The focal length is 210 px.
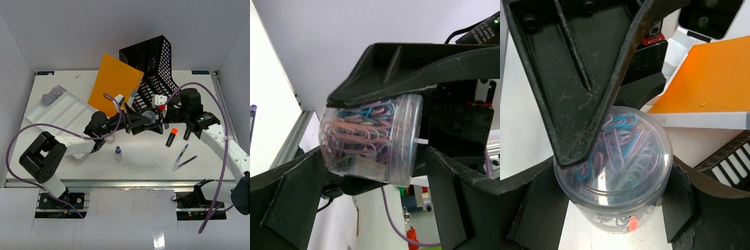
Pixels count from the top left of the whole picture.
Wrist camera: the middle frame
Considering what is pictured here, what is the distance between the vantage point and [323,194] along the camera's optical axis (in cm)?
43.5

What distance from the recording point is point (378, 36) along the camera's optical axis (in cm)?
57.7

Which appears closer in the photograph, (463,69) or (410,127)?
(410,127)

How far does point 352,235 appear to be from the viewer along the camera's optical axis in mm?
886

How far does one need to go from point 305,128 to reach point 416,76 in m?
0.548

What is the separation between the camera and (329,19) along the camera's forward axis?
21.62 inches

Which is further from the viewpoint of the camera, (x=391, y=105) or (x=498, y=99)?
(x=498, y=99)

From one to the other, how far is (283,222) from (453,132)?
14.3 cm

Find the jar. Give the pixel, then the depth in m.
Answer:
[372,140], 0.107 m

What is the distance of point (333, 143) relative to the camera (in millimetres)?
113

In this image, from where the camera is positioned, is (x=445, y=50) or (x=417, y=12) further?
(x=417, y=12)

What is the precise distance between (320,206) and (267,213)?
1.949ft

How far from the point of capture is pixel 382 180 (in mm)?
115

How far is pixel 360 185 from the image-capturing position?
0.139 m

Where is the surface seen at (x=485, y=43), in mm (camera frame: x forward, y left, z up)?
(199, -111, 82)

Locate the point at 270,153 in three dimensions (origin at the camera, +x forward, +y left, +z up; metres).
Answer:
(0.430, 0.216, -0.059)

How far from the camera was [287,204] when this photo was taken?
0.091m

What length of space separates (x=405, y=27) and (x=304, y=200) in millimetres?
566
